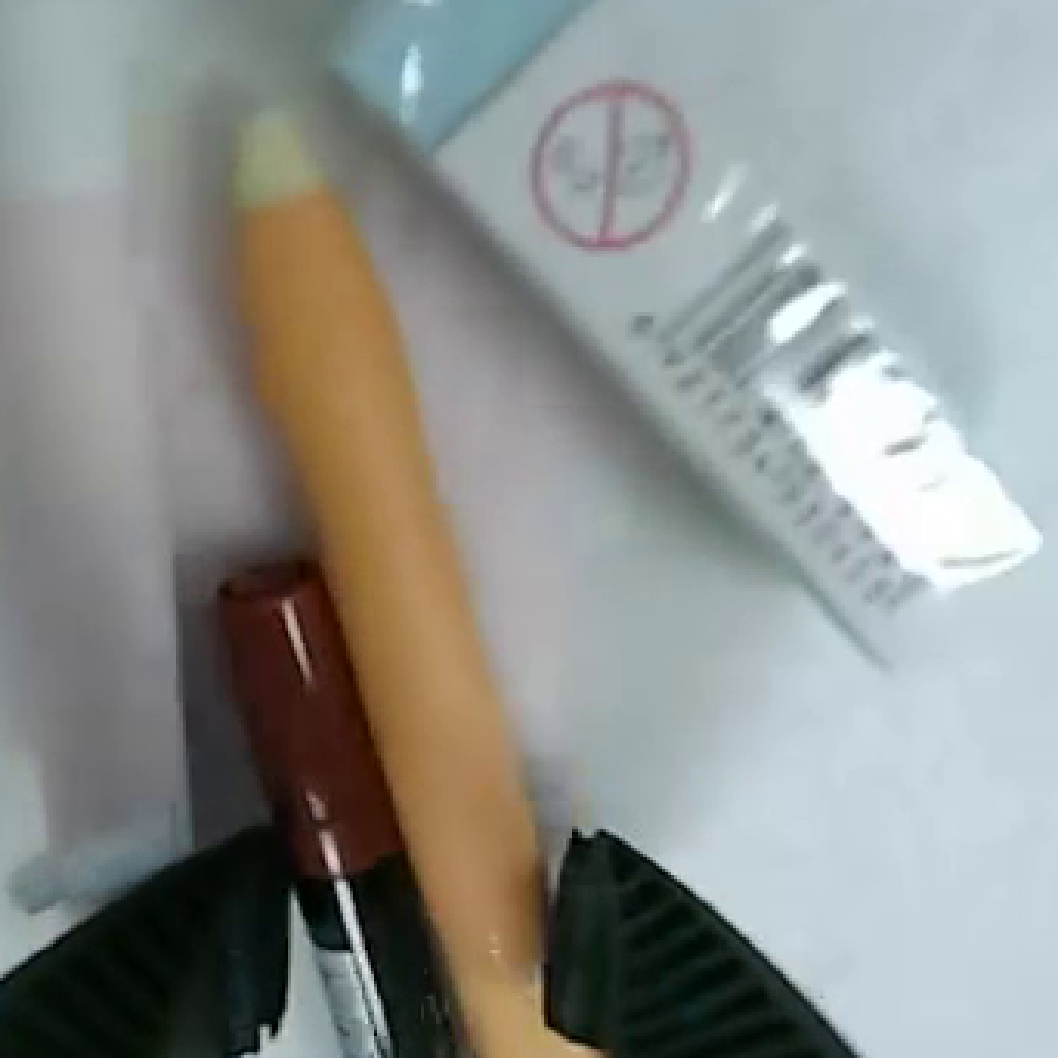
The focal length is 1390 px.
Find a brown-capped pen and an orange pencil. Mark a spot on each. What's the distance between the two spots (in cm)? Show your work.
Brown-capped pen: at (301, 716), depth: about 12.4 cm
Orange pencil: at (372, 502), depth: about 12.3 cm
Difference across the image: about 2.0 cm
Depth difference = 12.4 - 12.3 = 0.1 cm
Straight-line distance = sqrt(difference across the image^2 + depth difference^2) = sqrt(2.0^2 + 0.1^2) = 2.0 cm
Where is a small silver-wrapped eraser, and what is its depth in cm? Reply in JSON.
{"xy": [697, 283], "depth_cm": 11.5}
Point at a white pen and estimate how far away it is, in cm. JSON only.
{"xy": [81, 375], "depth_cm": 13.0}
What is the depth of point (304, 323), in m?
0.121
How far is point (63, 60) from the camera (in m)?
0.120
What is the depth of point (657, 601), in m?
0.142
